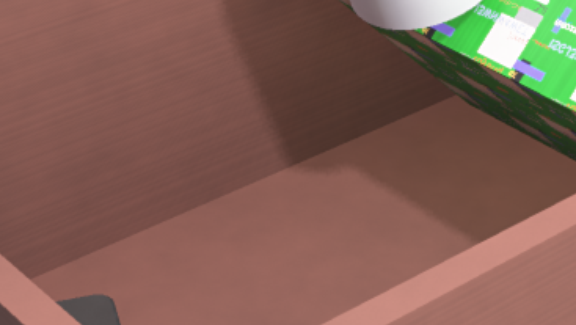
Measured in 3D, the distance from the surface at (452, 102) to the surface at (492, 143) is 6.2 centimeters.
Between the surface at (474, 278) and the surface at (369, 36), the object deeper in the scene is the surface at (369, 36).
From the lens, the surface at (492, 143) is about 99.8 centimeters away.
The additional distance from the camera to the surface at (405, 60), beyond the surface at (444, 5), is 21.8 centimeters.
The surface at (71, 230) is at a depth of 88.9 centimeters.
